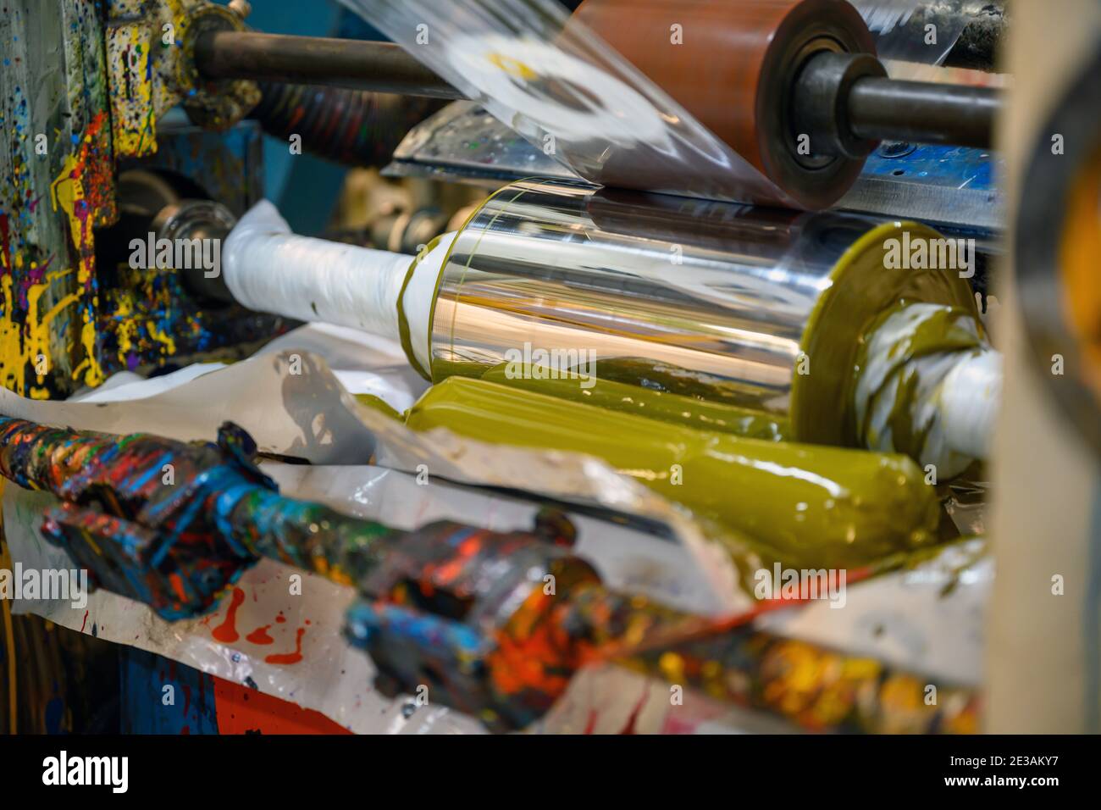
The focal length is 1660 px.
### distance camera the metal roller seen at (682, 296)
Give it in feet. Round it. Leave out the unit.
4

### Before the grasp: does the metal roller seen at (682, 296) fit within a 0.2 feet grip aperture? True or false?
false

